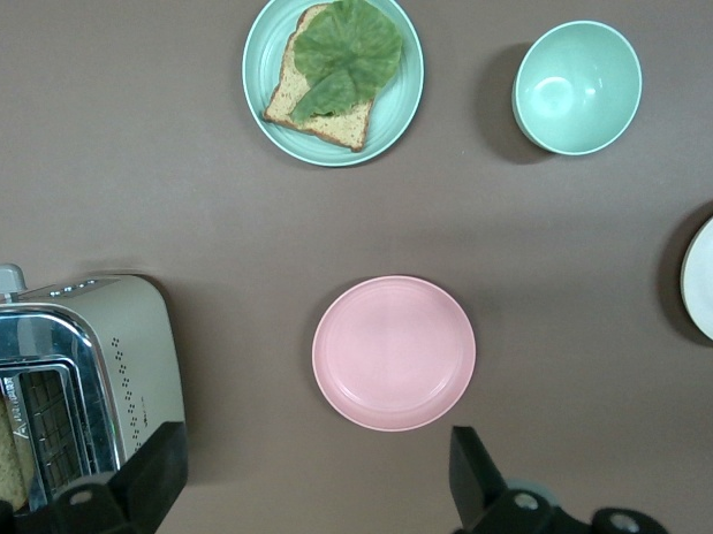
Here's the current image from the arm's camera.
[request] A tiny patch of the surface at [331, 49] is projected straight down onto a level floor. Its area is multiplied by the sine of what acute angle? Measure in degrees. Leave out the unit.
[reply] 82
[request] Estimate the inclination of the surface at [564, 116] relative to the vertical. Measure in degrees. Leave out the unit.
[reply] 78
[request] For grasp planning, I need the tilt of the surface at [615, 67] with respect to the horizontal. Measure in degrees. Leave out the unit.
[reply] 57
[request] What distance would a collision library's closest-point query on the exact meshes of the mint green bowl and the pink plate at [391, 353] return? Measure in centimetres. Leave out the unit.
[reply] 19.2
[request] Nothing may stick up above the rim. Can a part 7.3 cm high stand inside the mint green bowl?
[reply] No.
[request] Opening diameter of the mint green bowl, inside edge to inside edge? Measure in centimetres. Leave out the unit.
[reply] 12.6
